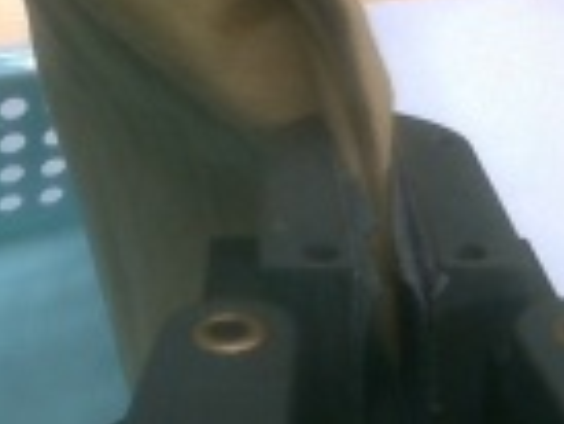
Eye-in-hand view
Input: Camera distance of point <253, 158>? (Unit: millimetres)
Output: Point <253, 158> sits about 116 millimeters away.
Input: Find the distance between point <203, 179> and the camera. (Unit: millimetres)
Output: Depth: 130 millimeters.
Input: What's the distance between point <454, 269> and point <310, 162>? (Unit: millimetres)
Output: About 24 millimeters.
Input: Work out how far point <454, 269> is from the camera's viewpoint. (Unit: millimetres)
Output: It's roughly 79 millimeters from the lens.
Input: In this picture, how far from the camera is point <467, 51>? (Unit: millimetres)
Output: I'd say 483 millimeters.
